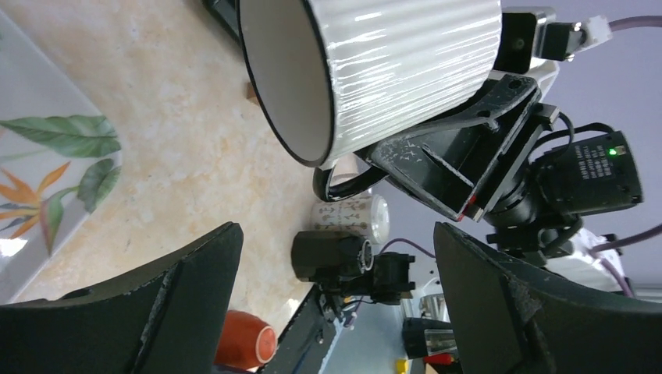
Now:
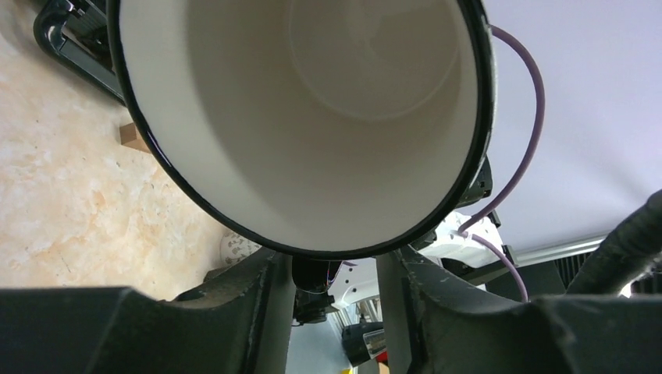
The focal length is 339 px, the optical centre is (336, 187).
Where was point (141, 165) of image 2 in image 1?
[259, 121]
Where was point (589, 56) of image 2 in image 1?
out of view
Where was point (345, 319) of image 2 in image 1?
[408, 310]
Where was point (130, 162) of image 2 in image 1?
[251, 116]
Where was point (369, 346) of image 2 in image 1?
[429, 343]
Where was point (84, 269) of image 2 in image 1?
[206, 204]
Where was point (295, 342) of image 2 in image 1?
[360, 318]
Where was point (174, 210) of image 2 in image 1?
[279, 168]
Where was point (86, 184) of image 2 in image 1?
[216, 129]
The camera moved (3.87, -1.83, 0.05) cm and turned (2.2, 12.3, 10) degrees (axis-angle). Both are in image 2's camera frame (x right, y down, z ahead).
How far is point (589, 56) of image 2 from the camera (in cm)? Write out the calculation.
Same point in image 1: out of view, so can't triangulate
Depth ≈ 69.8 cm
